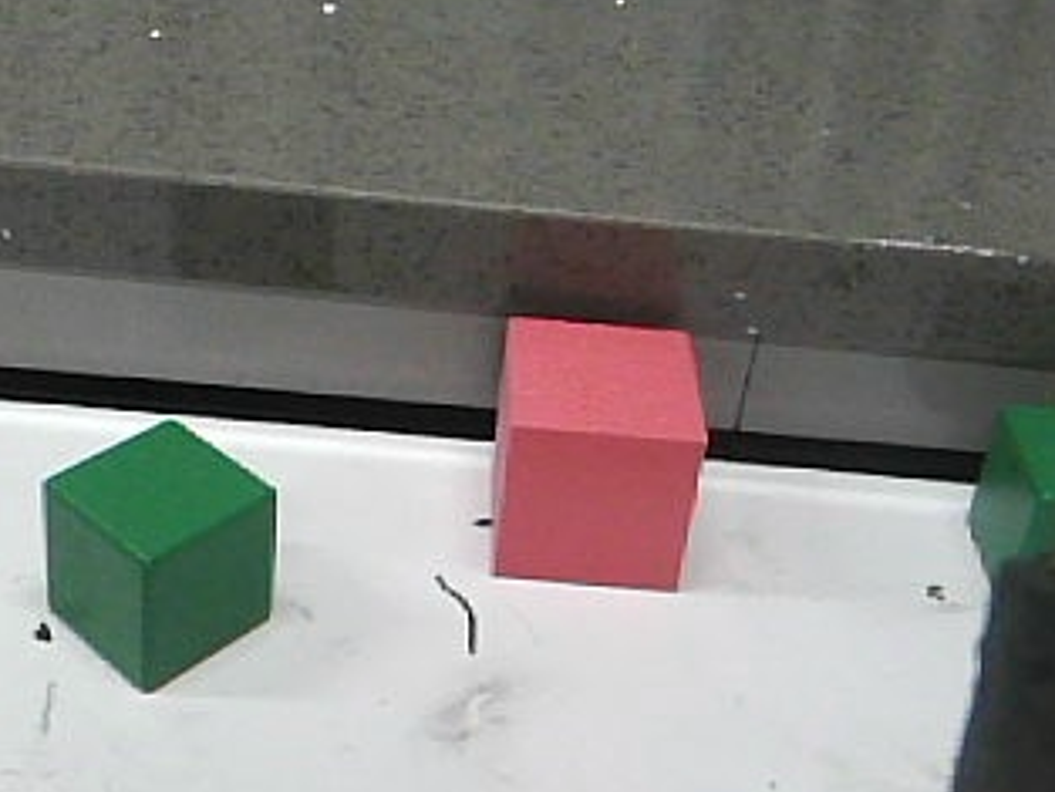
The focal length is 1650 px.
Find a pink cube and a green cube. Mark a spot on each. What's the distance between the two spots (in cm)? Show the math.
Pink cube: at (601, 402), depth ≈ 50.1 cm
Green cube: at (160, 530), depth ≈ 45.2 cm
Offset in the image plane ≈ 13.0 cm
Depth offset = 50.1 - 45.2 = 4.9 cm
Distance = √(offset in the image plane² + depth offset²) = √(13.0² + 4.9²) = 13.9 cm
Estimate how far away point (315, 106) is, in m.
0.582
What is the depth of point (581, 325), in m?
0.537
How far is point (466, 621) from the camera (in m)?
0.501
